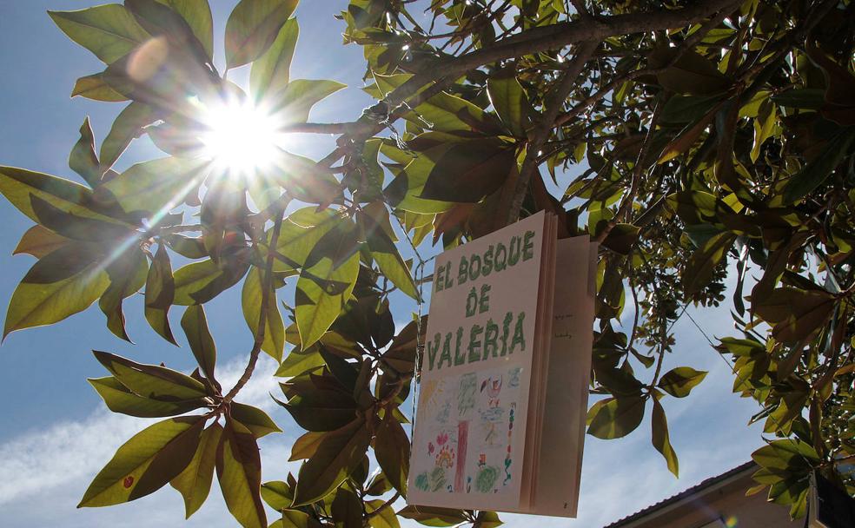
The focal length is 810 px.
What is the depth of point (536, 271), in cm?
68.2
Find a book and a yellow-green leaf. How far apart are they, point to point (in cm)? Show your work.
Book: pixel (506, 373), depth: about 67.2 cm
Yellow-green leaf: pixel (146, 462), depth: about 86.6 cm
Offset across the image: about 38.3 cm
Depth offset = 86.6 - 67.2 = 19.4 cm
Straight-line distance = sqrt(offset across the image^2 + depth offset^2) = sqrt(38.3^2 + 19.4^2) = 42.9 cm
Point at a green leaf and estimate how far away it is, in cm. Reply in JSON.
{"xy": [326, 282], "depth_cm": 87.2}
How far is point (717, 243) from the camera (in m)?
0.99
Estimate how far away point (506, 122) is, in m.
0.81
